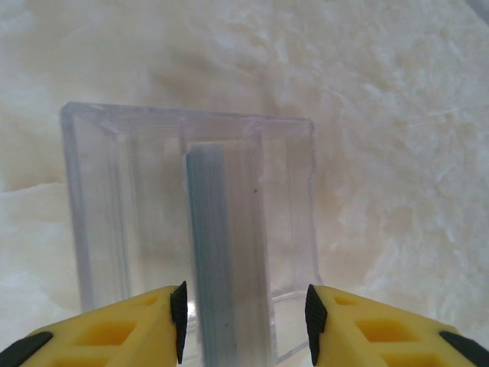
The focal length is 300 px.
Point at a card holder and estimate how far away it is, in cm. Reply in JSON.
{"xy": [99, 206], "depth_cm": 13.9}
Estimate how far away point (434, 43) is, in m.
0.257
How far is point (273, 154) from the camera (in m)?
0.183
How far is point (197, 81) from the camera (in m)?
0.160
